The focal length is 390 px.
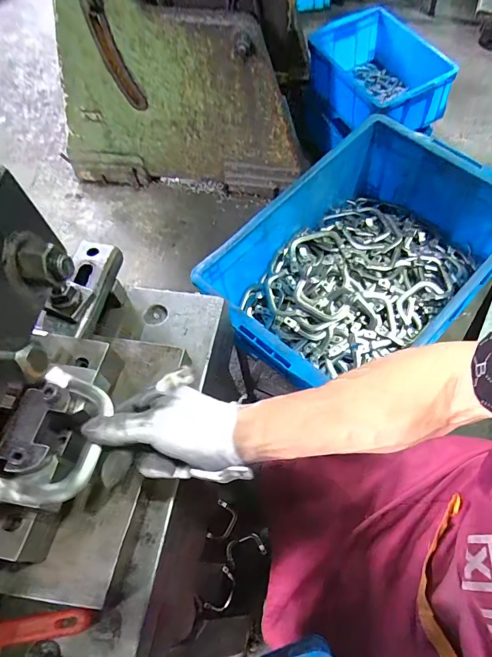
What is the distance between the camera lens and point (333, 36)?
5.372 ft

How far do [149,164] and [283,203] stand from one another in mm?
1235

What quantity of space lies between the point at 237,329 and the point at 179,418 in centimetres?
29.1

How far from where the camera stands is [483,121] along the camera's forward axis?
1.704 m

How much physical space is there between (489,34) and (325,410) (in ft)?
6.605

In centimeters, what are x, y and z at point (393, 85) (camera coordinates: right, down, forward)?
(58.8, -89.3, 163.3)

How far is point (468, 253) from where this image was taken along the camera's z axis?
0.733 metres

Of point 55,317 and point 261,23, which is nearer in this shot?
point 55,317

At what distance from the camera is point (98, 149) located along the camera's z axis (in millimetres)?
1789

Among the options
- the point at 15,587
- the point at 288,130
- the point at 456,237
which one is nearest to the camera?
the point at 15,587

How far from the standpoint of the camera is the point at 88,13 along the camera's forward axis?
56.71 inches

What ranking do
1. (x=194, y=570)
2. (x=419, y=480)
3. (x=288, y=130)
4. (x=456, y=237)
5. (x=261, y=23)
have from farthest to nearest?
(x=288, y=130) → (x=261, y=23) → (x=194, y=570) → (x=456, y=237) → (x=419, y=480)

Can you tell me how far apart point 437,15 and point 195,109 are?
1.500m

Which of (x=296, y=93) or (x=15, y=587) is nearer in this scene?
(x=15, y=587)

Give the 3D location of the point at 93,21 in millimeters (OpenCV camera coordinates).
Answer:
(-423, -867, 1452)

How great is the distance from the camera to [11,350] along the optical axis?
0.226 m

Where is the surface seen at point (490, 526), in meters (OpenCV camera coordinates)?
(0.248, 0.202, 0.329)

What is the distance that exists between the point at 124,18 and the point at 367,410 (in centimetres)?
150.0

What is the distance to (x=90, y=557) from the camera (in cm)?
34.0

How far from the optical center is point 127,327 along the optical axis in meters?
0.519

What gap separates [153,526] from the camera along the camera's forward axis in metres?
0.378

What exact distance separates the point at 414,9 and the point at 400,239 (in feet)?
6.926
